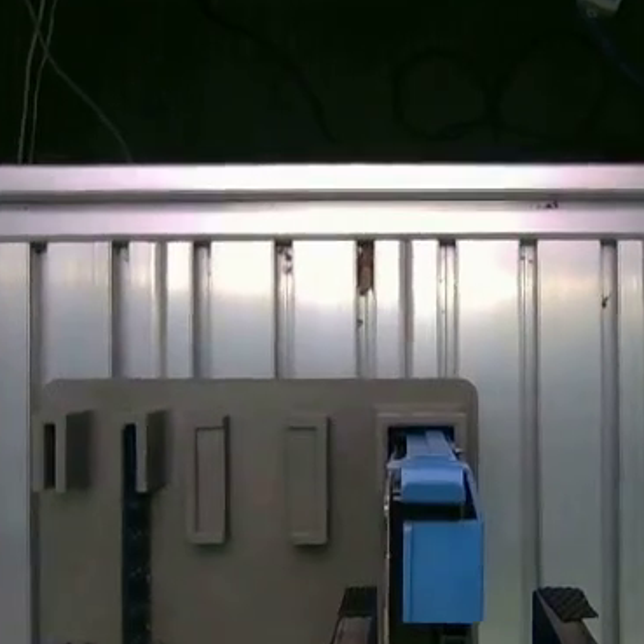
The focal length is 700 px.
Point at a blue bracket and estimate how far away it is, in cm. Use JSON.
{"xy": [438, 498], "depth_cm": 17.4}
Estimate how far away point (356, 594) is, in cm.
15.3
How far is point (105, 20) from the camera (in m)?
1.170
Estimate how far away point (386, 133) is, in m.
1.172
